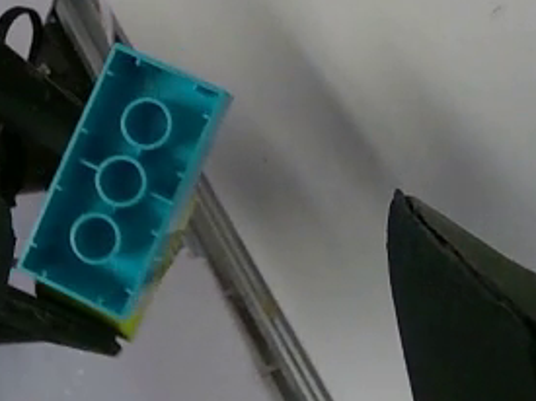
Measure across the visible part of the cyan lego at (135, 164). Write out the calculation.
Real size ≈ 6.4 cm
Edges: (76, 303), (177, 69)
Size in pixels = sqrt((177 - 76)^2 + (303 - 69)^2) = 255 px
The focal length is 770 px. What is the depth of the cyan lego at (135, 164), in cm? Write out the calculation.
Depth = focal length * real size / size in pixels = 770 * 6.4 / 255 = 19.3 cm
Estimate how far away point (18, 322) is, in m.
0.210
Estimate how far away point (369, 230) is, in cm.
36.1
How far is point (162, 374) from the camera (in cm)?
52.0
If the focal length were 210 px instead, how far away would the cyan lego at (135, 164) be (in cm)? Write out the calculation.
Depth = focal length * real size / size in pixels = 210 * 6.4 / 255 = 5.3 cm
